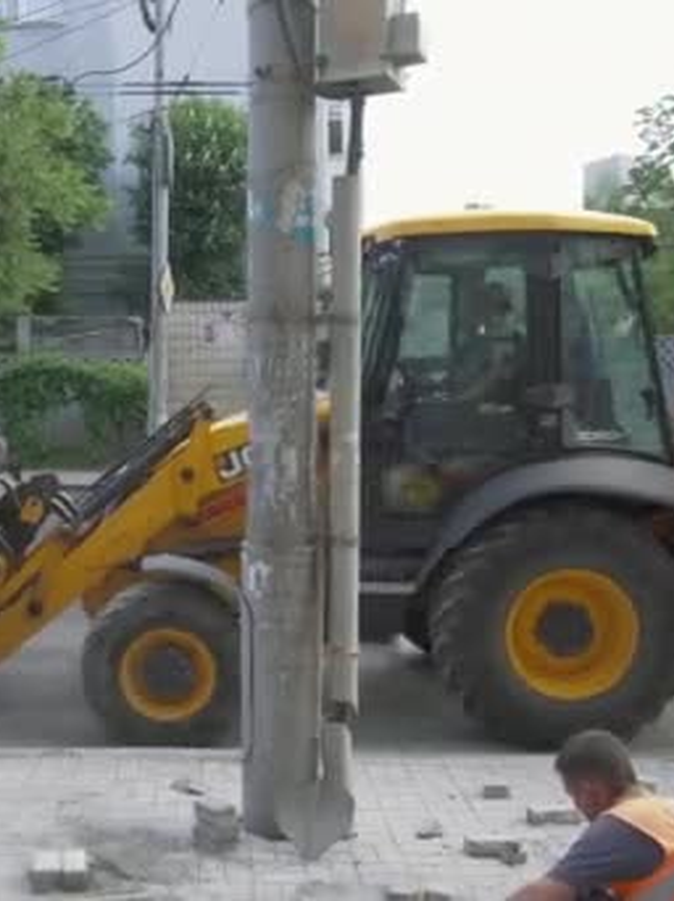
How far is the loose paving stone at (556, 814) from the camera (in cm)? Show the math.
Endpoints: (524, 816), (580, 815)
Actual size ≈ 21.4 cm
Size in the image = √((580 - 524)² + (816 - 815)²) = 56 px
Focal length ≈ 1450 px
Distance = focal length × actual size / size in the image = 1450 × 21.4 / 56 = 554.1 cm
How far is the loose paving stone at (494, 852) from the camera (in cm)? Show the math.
Endpoints: (462, 842), (526, 855)
Actual size ≈ 23.6 cm
Size in the image = √((526 - 462)² + (855 - 842)²) = 65 px
Distance = focal length × actual size / size in the image = 1450 × 23.6 / 65 = 526.5 cm
